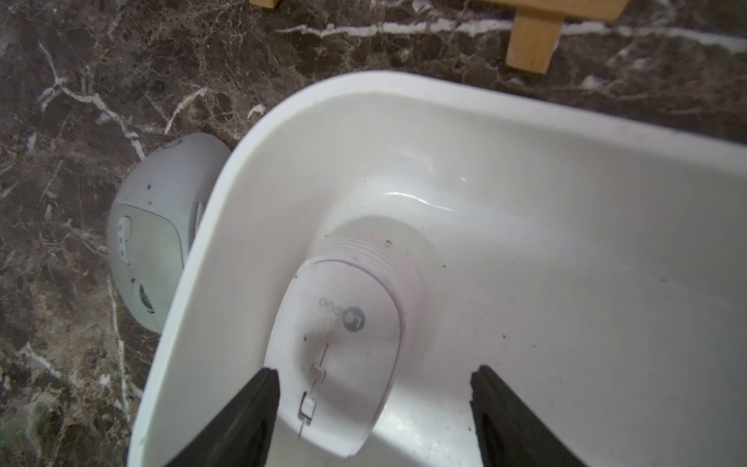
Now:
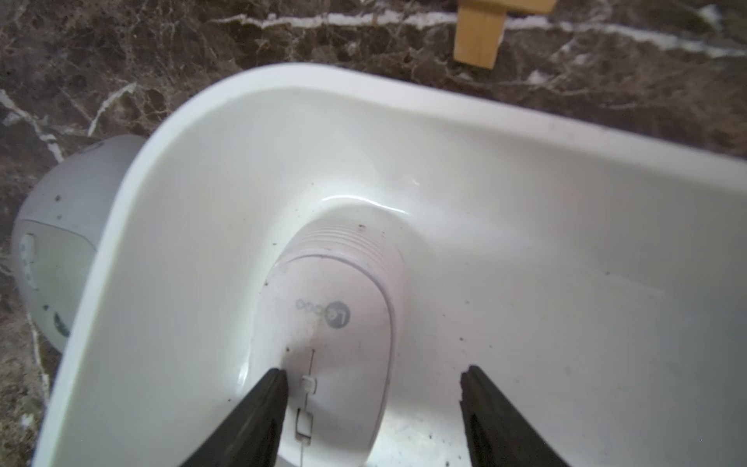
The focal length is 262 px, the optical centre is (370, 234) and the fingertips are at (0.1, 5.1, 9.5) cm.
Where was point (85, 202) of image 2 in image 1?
[171, 190]
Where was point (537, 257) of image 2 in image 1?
[586, 259]
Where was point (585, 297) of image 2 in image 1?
[637, 304]
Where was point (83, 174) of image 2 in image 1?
[168, 166]
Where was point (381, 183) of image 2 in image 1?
[431, 183]
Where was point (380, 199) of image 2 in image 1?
[428, 197]
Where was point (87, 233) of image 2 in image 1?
[172, 217]
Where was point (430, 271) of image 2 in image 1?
[473, 268]
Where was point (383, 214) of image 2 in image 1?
[428, 214]
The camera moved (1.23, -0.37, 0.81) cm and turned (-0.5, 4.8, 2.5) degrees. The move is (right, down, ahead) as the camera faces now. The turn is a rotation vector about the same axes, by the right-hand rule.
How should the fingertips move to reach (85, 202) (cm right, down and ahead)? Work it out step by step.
Same point in image 1: (171, 190)
Lens distortion: small
With the camera's turn undone = (171, 190) rotated by (0.5, -4.8, -2.5) degrees = (132, 194)
Parallax in x = 132 - 85 = 47 px
Pixels from centre = 132 - 370 = -238 px
Depth = (focal length × move right - pixels from centre × move ahead) / parallax = (262 × 1.23 - (-238) × 0.81) / 47 = (322.26 - (-192.78)) / 47 = 515.04 / 47 = 11.0 cm
Right of the camera = (x - centre x) × depth / focal length = (85 - 370) × 11.0 / 262 = -12.0 cm
Down from the camera = (y - centre y) × depth / focal length = (202 - 234) × 11.0 / 262 = -1.3 cm
Offset = (right, down, depth) - fingertips = (-12.0, -1.3, 11.0) - (0.1, 5.1, 9.5) = (-12.1, -6.4, 1.5) cm
Would closing now pinch that exact spot? no
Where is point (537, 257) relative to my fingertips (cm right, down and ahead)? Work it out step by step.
Same point in image 1: (586, 259)
Lens distortion: small
With the camera's turn undone = (586, 259) rotated by (0.5, -4.8, -2.5) degrees = (552, 247)
Parallax in x = 552 - 537 = 15 px
Pixels from centre = 552 - 370 = 182 px
Depth = (focal length × move right - pixels from centre × move ahead) / parallax = (262 × 1.23 - 182 × 0.81) / 15 = (322.26 - 147.42) / 15 = 174.84 / 15 = 11.7 cm
Right of the camera = (x - centre x) × depth / focal length = (537 - 370) × 11.7 / 262 = 7.5 cm
Down from the camera = (y - centre y) × depth / focal length = (257 - 234) × 11.7 / 262 = 1.0 cm
Offset = (right, down, depth) - fingertips = (7.5, 1.0, 11.7) - (0.1, 5.1, 9.5) = (7.4, -4.1, 2.2) cm
Would closing now pinch that exact spot? no
